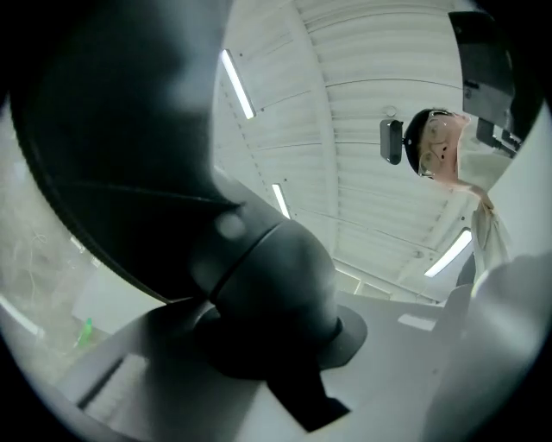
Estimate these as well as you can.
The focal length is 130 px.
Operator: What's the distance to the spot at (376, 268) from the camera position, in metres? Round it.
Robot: About 2.47 m.
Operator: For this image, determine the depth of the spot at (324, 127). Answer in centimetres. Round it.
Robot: 126 cm or so.
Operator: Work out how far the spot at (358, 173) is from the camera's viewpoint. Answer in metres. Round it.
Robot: Somewhere near 1.54 m.
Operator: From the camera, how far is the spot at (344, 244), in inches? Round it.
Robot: Depth: 110 in.
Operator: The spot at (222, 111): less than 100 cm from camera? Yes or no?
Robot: no
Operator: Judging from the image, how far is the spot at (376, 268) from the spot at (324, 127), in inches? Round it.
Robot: 120 in or so.
